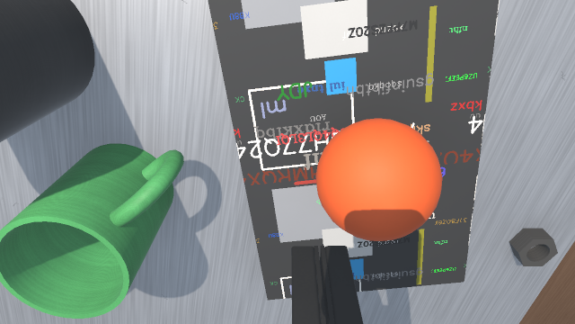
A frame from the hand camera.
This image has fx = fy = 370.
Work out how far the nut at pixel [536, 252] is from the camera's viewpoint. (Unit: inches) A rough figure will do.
Approximately 11 inches.
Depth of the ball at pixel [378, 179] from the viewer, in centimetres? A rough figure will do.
Approximately 17 centimetres.
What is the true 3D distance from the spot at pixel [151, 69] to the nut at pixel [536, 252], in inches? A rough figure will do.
Approximately 12 inches.
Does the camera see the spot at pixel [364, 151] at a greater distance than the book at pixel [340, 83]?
No.
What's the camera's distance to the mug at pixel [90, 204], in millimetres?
Approximately 187 millimetres.
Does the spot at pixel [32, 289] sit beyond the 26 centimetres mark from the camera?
No.
